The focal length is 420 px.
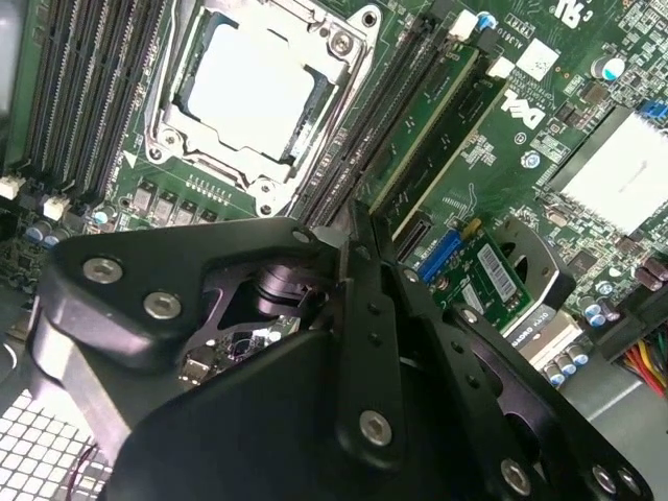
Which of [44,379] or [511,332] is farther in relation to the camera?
[511,332]

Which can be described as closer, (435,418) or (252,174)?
(435,418)

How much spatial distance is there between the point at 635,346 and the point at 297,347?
0.21 m

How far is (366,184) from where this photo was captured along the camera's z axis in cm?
19.2

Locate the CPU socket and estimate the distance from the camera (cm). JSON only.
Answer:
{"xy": [257, 90], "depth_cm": 16.7}

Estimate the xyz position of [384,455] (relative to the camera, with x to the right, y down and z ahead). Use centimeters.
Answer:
(0.8, 3.2, 6.3)

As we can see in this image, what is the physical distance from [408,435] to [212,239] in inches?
2.38

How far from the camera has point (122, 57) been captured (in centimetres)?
16.7

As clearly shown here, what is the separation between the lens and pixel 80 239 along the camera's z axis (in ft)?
0.26

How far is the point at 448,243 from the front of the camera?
20.2cm

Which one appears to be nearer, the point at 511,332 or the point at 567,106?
the point at 511,332

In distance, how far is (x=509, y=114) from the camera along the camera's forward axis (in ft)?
0.58

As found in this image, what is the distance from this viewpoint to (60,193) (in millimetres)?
186

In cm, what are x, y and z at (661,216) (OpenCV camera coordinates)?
(16.0, -1.5, 19.9)

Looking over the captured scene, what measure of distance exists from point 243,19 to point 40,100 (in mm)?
97

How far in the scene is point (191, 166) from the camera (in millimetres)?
192

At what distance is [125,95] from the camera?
0.568 feet

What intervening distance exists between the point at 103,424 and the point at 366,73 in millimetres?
151

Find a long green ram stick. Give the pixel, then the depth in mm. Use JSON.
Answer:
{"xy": [424, 130], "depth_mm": 174}
